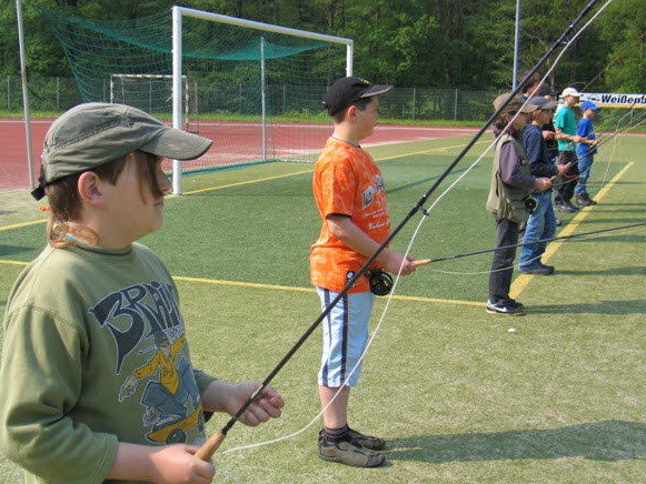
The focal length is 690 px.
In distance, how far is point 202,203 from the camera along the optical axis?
11.6 meters

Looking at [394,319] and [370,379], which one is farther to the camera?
[394,319]

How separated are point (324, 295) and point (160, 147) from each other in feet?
6.43

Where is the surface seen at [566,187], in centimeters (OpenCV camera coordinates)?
(407, -92, 1152)

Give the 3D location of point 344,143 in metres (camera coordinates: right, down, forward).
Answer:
(0.10, -0.49, 3.41)

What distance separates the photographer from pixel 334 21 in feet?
192

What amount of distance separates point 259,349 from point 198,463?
3454 millimetres

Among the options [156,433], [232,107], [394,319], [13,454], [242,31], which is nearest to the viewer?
[13,454]

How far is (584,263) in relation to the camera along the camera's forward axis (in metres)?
7.83

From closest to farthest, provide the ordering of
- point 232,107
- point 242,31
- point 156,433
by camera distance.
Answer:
point 156,433 → point 232,107 → point 242,31

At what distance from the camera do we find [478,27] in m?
55.3

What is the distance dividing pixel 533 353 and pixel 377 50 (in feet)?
168

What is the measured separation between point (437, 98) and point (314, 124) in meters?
21.4

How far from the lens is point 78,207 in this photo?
5.34ft

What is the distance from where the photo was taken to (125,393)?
162 centimetres

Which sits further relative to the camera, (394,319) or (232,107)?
(232,107)

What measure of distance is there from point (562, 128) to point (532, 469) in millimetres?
7921

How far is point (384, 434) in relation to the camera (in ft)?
12.5

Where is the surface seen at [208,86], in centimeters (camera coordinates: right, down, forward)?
(-453, -618, 2727)

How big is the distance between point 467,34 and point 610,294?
54.7 meters

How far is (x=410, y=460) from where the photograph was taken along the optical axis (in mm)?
3558

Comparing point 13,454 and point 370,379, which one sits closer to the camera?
point 13,454

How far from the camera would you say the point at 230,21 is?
14.4 m
